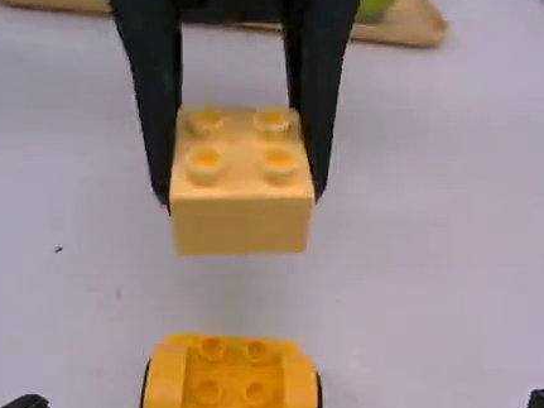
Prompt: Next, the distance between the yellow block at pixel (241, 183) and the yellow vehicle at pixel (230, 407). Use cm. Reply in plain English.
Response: Somewhere around 9 cm.

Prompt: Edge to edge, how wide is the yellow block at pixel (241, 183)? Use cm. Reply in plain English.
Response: Approximately 3 cm.

